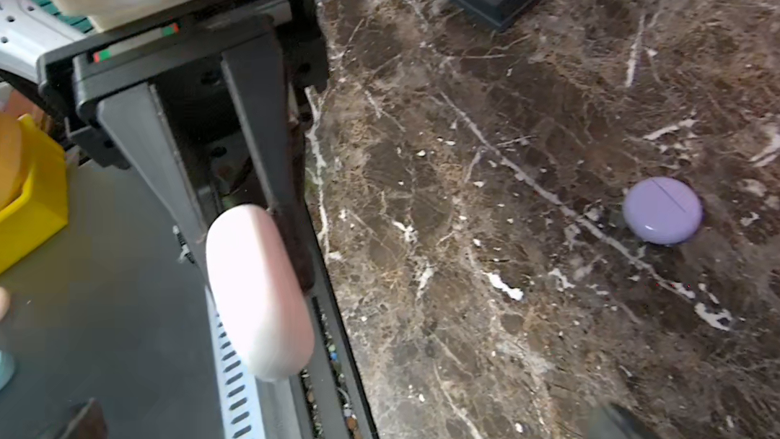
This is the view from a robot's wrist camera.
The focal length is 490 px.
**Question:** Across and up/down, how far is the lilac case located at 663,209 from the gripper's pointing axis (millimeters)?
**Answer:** Move the gripper 239 mm right and 110 mm down.

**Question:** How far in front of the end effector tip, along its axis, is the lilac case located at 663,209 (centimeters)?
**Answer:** 24.4 cm in the pointing direction.

